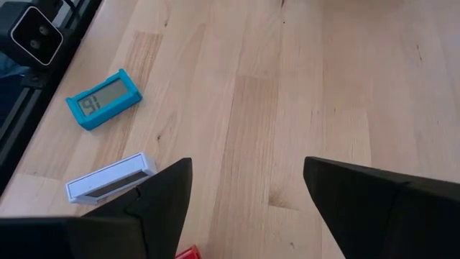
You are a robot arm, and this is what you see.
Input: How big is the sideways gap from the hand to the teal clock at (98, 103), and which way? Answer in a sentence.
Output: I need to move sideways to line up with the teal clock at (98, 103), and the move is 13.9 cm to the left.
